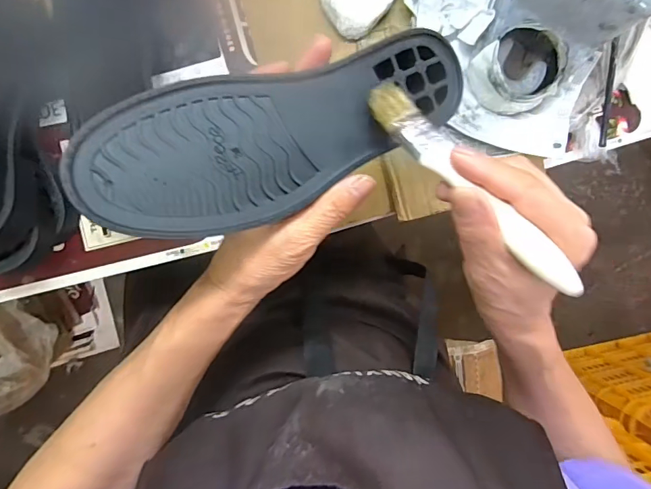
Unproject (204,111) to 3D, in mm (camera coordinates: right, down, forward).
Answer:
(-64, -73, 238)

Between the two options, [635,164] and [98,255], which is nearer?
[98,255]

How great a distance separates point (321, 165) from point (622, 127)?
1.270 ft

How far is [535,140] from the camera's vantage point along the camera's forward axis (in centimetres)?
39.6

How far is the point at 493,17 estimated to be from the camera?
0.383m

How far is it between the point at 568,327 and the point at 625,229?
32.0cm

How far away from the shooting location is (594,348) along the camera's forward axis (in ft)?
3.956

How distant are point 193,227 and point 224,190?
2.6 cm

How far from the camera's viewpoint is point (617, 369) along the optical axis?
1077 millimetres

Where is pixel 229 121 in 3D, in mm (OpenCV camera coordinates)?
(-52, -69, 243)

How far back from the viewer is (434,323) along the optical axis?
0.438 meters

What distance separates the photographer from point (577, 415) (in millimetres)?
316

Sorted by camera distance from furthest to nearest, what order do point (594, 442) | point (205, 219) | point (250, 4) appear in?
1. point (250, 4)
2. point (594, 442)
3. point (205, 219)

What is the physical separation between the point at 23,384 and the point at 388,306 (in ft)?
2.884

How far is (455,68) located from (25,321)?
1016 millimetres

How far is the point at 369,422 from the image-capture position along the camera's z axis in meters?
0.236

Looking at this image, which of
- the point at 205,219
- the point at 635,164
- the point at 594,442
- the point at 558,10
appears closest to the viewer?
the point at 205,219

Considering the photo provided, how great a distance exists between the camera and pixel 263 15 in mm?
414

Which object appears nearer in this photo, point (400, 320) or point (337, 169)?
point (337, 169)

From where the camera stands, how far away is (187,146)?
0.236 m

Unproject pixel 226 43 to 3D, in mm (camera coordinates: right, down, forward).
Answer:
(-93, -194, 417)

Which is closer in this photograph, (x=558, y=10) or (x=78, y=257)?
(x=558, y=10)
